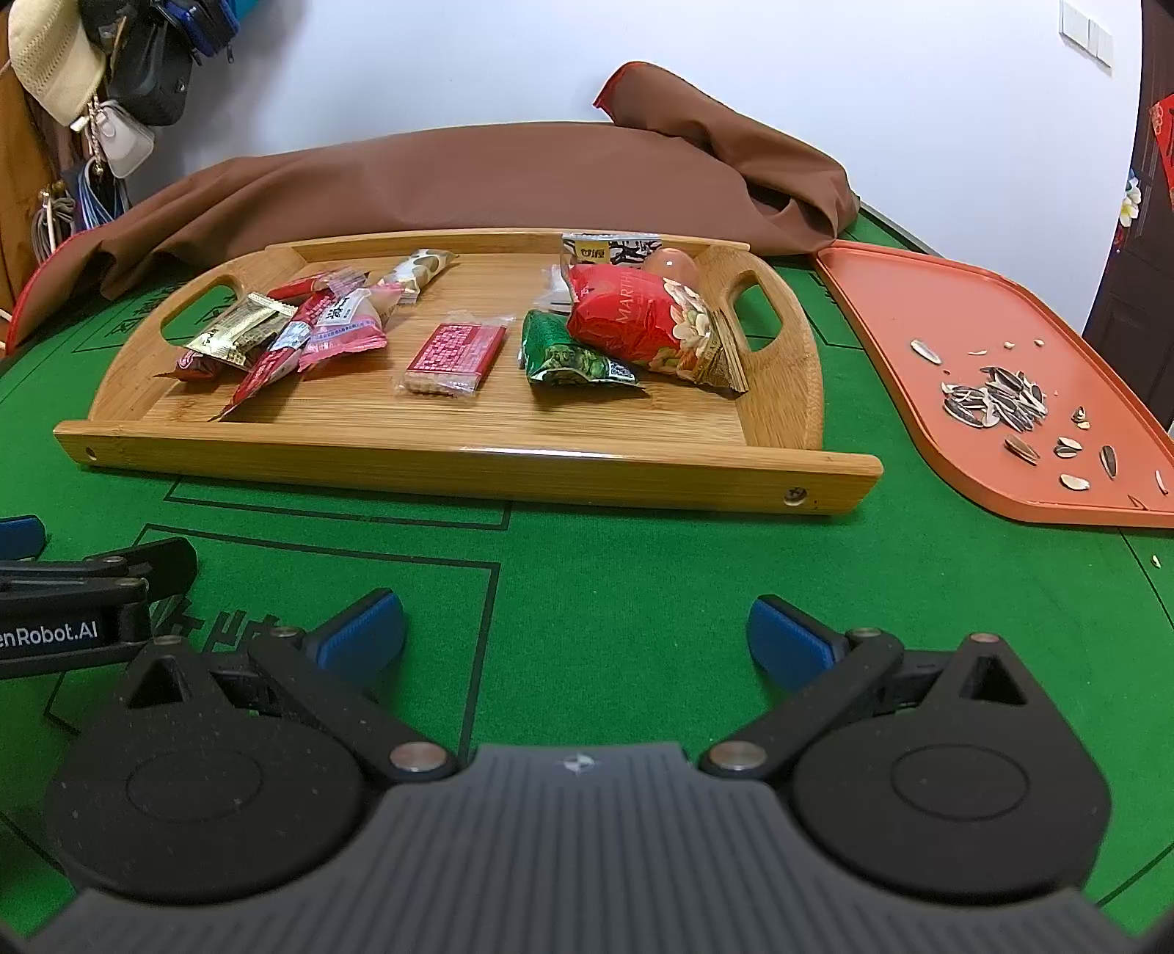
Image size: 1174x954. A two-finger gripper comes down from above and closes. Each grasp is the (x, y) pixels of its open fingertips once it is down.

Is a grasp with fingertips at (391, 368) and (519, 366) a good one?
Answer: No

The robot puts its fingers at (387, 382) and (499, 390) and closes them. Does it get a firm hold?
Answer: Yes

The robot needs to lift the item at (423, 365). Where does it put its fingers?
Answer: [[419, 417], [475, 319]]

